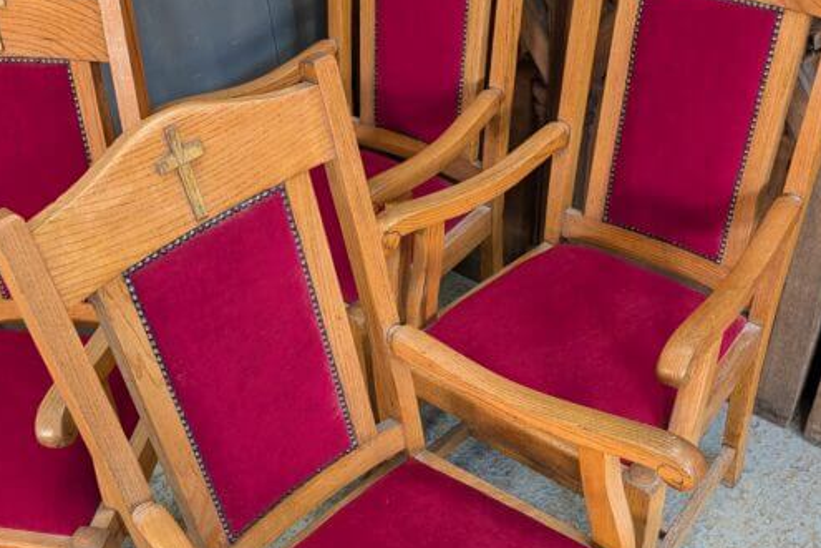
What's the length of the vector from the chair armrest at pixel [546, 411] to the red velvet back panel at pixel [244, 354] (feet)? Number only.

1.1

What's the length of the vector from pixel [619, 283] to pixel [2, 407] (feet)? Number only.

3.0

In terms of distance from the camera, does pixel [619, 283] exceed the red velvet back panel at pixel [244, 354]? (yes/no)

yes

